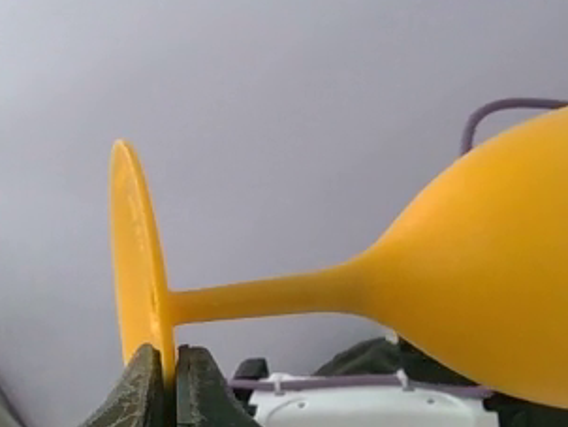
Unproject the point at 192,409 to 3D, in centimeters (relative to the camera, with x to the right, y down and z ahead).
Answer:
(-1.3, 2.8, 10.3)

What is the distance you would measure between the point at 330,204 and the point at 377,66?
6.48 inches

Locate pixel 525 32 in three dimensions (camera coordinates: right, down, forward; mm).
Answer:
(253, -190, 824)

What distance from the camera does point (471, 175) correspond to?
16.0 centimetres

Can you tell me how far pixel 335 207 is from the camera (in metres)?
0.888

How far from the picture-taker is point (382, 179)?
2.872 feet

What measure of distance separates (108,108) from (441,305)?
30.58 inches

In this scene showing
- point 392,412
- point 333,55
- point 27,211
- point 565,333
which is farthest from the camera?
point 27,211

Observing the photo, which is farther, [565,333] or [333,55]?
[333,55]

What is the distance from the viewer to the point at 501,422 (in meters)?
0.500

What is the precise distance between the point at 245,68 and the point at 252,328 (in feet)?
1.060

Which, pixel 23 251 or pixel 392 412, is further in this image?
pixel 23 251

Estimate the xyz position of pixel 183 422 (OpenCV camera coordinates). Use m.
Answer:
(-0.014, 0.029, 0.099)

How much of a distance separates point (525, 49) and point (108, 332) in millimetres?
602

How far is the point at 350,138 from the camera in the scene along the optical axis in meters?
0.866

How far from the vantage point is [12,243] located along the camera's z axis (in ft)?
3.067

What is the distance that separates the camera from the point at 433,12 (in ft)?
2.708

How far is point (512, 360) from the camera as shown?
156mm

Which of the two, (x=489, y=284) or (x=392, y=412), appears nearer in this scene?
(x=489, y=284)

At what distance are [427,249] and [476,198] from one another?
0.014 m

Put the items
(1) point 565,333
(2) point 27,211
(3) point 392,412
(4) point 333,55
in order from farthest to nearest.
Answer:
(2) point 27,211
(4) point 333,55
(3) point 392,412
(1) point 565,333

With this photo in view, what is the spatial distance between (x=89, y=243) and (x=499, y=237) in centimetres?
82.7

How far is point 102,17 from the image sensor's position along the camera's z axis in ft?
2.792
